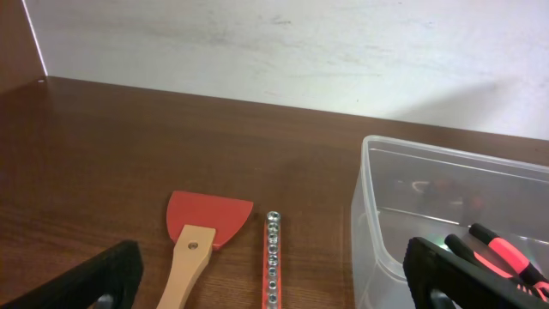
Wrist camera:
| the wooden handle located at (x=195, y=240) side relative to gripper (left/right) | left |
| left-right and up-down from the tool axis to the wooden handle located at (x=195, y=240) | 8 centimetres left; 13 centimetres down |
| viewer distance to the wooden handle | 28 centimetres |
